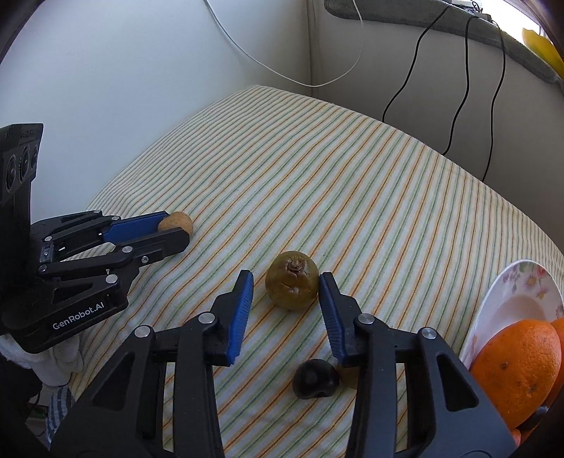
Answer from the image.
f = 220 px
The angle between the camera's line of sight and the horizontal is 59°.
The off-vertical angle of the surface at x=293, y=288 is 56°.
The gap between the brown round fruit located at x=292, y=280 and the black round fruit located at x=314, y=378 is 3 cm.
